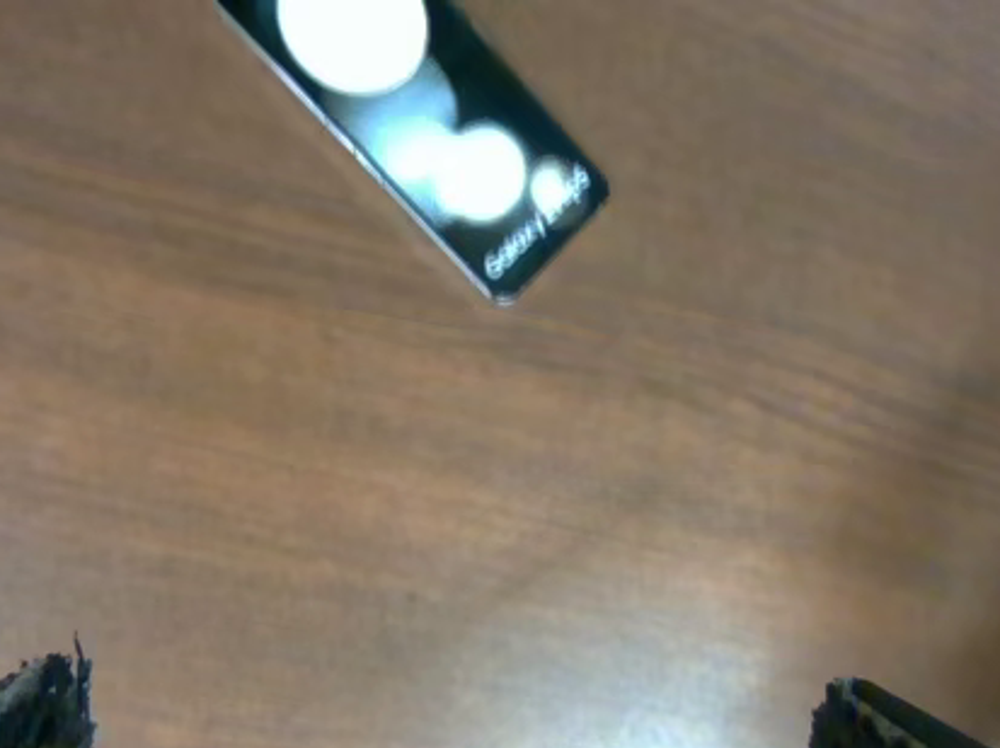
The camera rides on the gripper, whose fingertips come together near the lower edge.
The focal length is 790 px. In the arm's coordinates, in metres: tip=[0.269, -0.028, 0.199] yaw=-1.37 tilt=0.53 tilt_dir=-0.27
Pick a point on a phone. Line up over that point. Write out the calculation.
Phone: at (386, 64)
Going straight down, the gripper lands at: (321, 530)
Error right in the picture ≈ 0.021 m
Error up in the picture ≈ 0.178 m
Picture right, in the arm's axes = (cos(yaw), sin(yaw)) = (cos(-1.37), sin(-1.37)) = (0.199, -0.980)
Picture up, in the arm's axes = (-sin(yaw), cos(yaw)) = (0.980, 0.199)
Move = error right × picture right + error up × picture up = 0.021 × (0.199, -0.980) + 0.178 × (0.980, 0.199) = (0.179, 0.015) m
Goal = tip + move = (0.269, -0.028) + (0.179, 0.015) = (0.448, -0.013) m
Length of the move = √(0.179² + 0.015²) = 0.180 m
Lined up already (within 0.02 m)? 0.180 ≥ 0.02, so no
